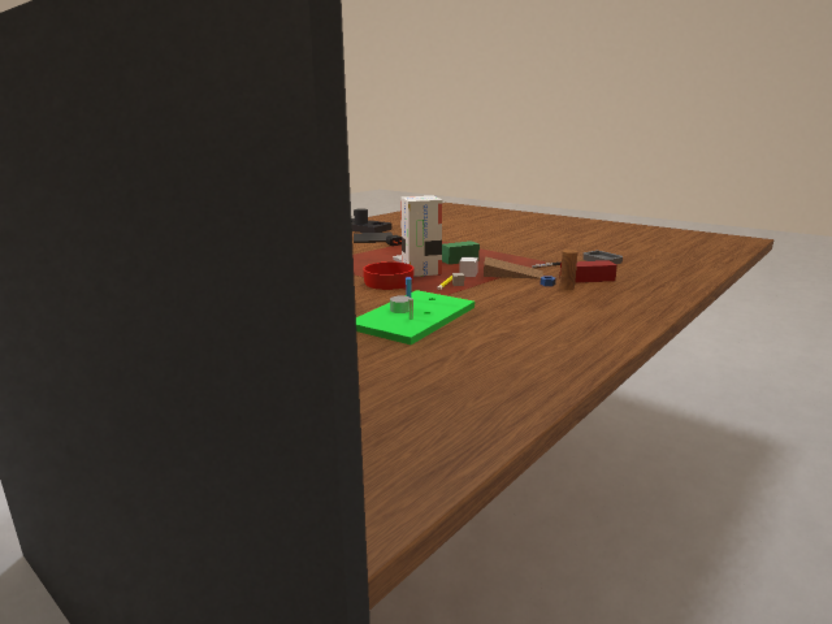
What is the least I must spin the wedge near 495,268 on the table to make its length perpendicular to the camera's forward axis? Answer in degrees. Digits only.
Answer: 9
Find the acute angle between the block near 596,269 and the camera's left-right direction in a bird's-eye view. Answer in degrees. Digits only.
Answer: 7
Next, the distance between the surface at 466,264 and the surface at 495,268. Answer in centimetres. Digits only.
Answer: 6.1
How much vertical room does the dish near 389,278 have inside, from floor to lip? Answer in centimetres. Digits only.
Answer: 2.7
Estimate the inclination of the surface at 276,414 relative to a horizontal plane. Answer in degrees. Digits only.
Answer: 90
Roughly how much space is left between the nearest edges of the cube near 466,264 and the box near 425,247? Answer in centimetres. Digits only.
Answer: 3.8
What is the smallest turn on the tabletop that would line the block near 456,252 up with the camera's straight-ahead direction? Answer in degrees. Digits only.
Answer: 66
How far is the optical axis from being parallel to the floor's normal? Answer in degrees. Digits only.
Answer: 71
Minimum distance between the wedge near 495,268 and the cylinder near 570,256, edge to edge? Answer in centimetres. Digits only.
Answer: 5.5
